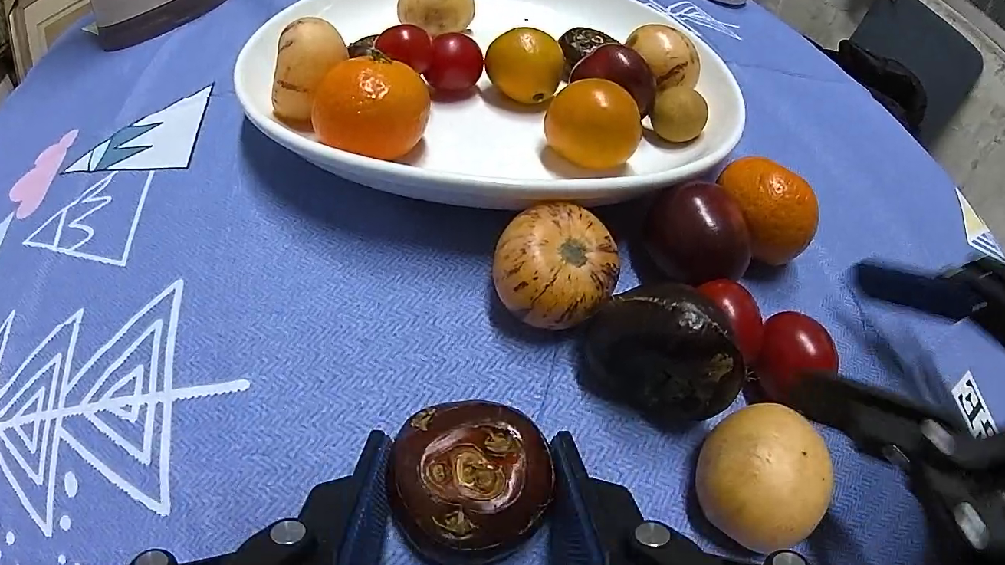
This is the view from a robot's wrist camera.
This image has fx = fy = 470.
After a horizontal mirror of the image, is the red tomato at x=744, y=316 found to the right or left of the dark brown fruit at x=471, y=475?
(A) left
(B) right
(A) left
If the red tomato at x=744, y=316 drifted to the right in the image, would it gain clearance from the dark brown fruit at x=471, y=475?
(A) yes
(B) no
(A) yes
